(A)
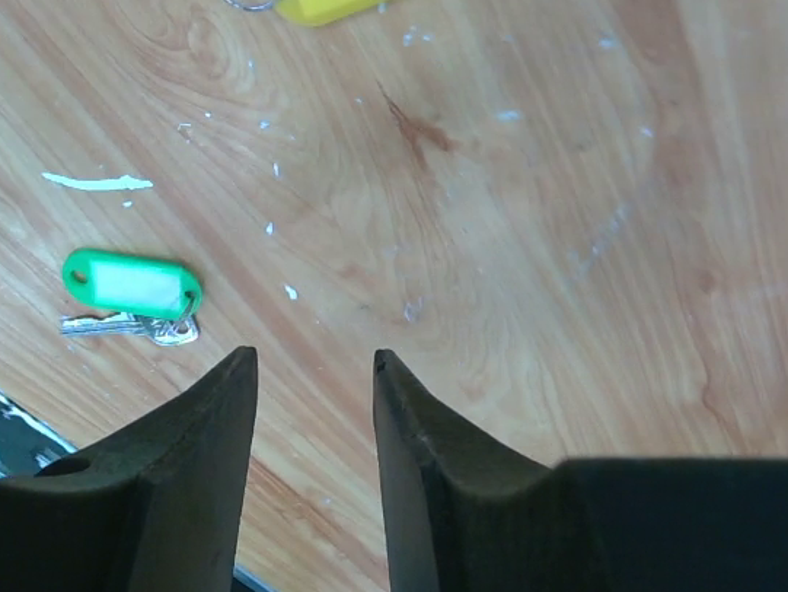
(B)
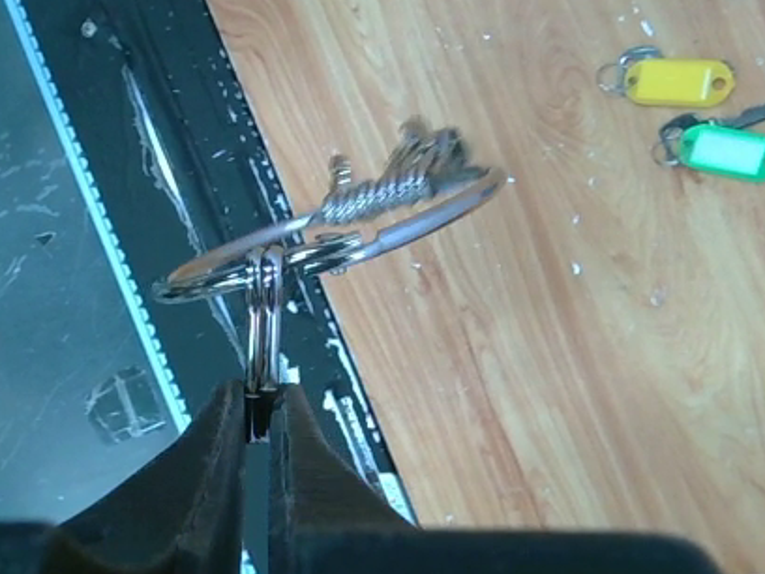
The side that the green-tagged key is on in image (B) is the right.
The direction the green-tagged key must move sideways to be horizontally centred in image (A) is right.
